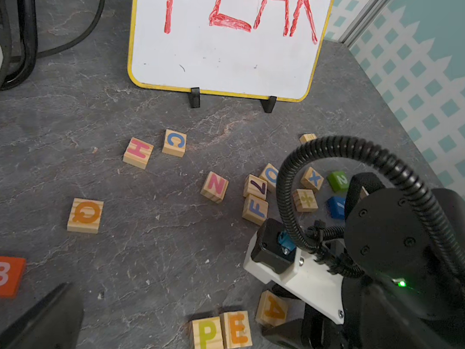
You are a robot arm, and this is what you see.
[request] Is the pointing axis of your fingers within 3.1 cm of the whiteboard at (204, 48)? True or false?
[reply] True.
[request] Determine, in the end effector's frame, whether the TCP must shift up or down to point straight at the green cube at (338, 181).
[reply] Down.
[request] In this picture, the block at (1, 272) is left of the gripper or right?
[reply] Left.
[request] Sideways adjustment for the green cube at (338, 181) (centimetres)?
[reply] Right: 20.6 cm.
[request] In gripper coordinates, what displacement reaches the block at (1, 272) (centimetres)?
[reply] Left: 18.7 cm; down: 12.1 cm; forward: 11.1 cm.
